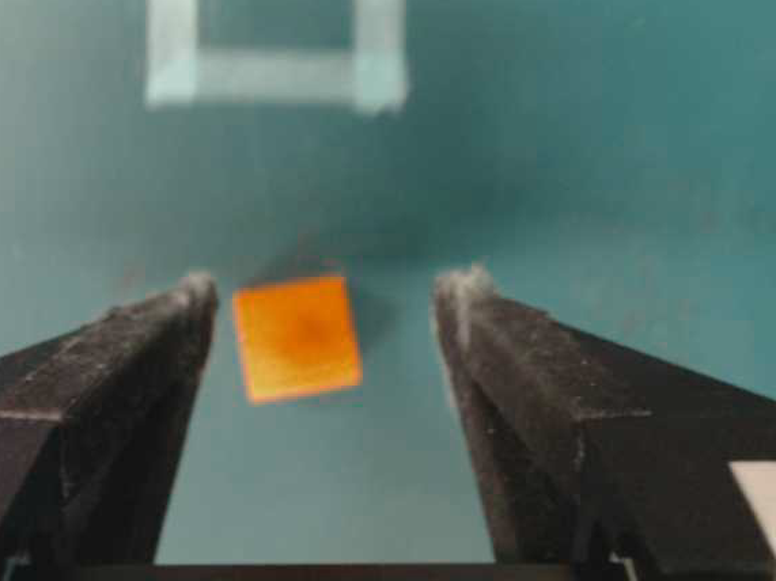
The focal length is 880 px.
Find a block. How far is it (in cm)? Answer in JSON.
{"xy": [298, 335], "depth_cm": 20.6}
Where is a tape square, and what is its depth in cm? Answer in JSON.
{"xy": [273, 18], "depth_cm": 23.4}
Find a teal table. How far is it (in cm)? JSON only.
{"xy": [586, 92], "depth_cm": 23.8}
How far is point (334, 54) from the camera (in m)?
0.234
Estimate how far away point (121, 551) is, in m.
0.115
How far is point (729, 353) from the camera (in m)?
0.235
